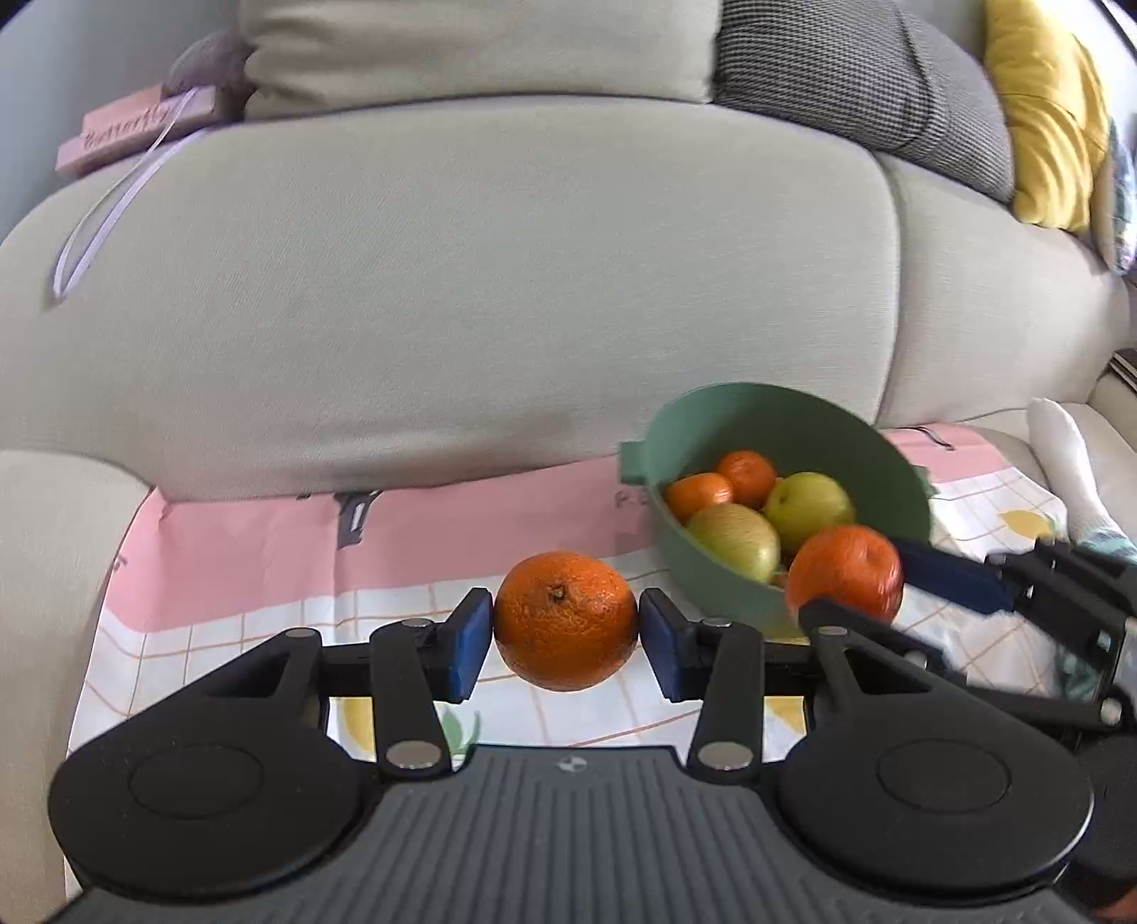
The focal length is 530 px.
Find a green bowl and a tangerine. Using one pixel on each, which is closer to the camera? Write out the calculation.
Green bowl: at (799, 431), depth ≈ 38.7 cm
Tangerine: at (566, 630), depth ≈ 13.4 cm
Comparison: 13.4 < 38.7
Closer to the camera: tangerine
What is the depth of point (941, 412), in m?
0.554
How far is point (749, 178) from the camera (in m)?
0.391
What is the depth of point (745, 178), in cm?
39.0
